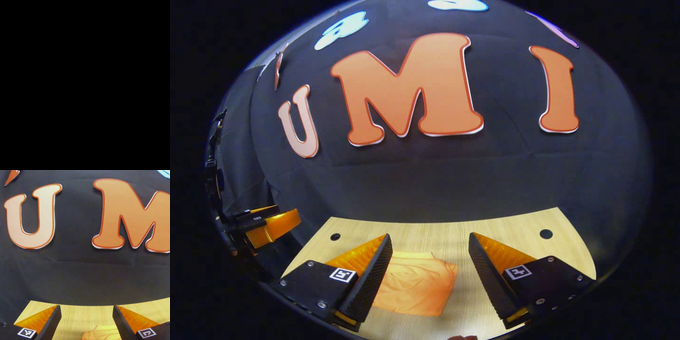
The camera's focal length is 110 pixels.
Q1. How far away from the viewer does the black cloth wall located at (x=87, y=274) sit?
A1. about 40.2 cm

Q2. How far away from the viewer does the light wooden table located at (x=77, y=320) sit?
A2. about 44.7 cm

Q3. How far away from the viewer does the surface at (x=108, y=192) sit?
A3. about 28.4 cm

